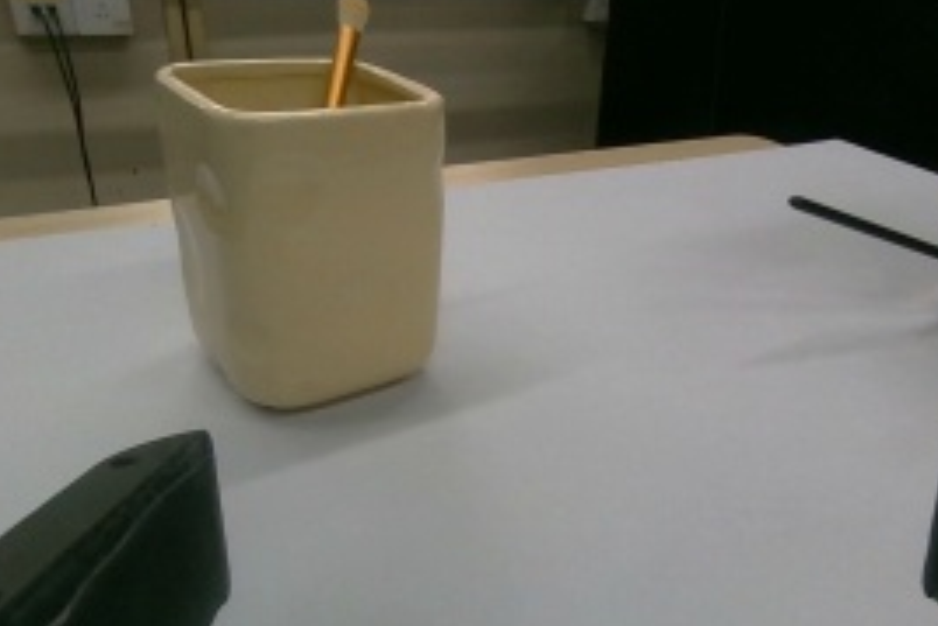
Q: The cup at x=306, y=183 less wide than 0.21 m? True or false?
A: true
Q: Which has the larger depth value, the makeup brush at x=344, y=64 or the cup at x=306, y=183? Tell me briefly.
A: That would be the makeup brush.
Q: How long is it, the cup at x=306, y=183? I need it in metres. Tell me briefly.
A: I'd put the cup at x=306, y=183 at 0.137 m.
